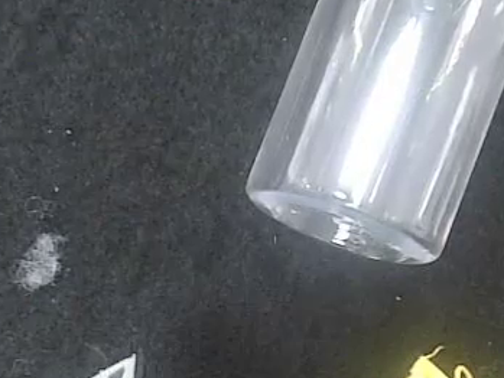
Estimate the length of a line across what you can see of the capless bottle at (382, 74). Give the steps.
Actual span ~ 4.2 cm
Endpoints: (301, 44), (493, 116)
Apparent span = sqrt((493 - 301)**2 + (116 - 44)**2) = 205 px
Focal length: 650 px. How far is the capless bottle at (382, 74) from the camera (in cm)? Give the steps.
Depth = focal length * actual span / apparent span = 650 * 4.2 / 205 = 13.3 cm
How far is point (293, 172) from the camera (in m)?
0.126
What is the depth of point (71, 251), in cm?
15.0
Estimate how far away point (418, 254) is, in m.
0.134
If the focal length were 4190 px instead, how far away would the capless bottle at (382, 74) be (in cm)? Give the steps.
Depth = focal length * actual span / apparent span = 4190 * 4.2 / 205 = 85.8 cm
